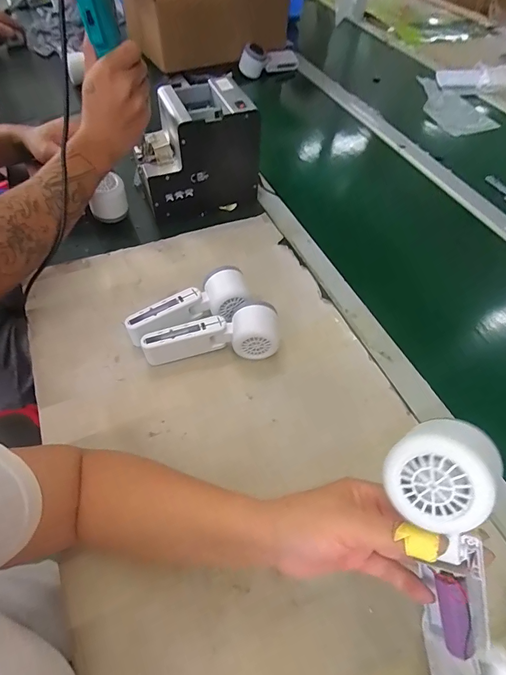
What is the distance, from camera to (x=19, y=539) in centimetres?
23.3

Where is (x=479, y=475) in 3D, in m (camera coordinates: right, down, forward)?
(0.120, 0.075, 0.201)

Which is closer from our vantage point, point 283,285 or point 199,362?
point 199,362

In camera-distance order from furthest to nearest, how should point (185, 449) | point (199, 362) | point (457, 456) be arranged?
point (199, 362) > point (185, 449) > point (457, 456)

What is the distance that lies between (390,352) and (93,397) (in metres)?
0.377

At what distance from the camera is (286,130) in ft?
4.498

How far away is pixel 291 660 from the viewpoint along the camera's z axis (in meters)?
0.289

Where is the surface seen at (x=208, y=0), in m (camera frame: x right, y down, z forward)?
(-0.125, -0.893, 1.118)

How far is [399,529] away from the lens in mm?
224

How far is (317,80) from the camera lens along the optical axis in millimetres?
1132

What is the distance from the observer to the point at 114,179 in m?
0.589

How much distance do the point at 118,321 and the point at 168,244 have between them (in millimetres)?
170

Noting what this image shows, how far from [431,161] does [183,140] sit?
566 mm

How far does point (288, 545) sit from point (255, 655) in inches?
5.45

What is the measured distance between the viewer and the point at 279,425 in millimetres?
429

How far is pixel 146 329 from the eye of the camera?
0.458m

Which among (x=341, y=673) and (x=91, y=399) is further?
(x=91, y=399)

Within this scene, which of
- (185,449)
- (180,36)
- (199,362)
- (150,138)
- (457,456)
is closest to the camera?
(457,456)

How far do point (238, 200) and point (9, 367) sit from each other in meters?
0.490

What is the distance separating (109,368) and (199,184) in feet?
1.105

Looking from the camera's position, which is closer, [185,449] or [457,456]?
[457,456]

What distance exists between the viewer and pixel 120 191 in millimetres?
589

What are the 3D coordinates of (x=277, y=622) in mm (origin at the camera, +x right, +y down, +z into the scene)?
(21, 247, 304)
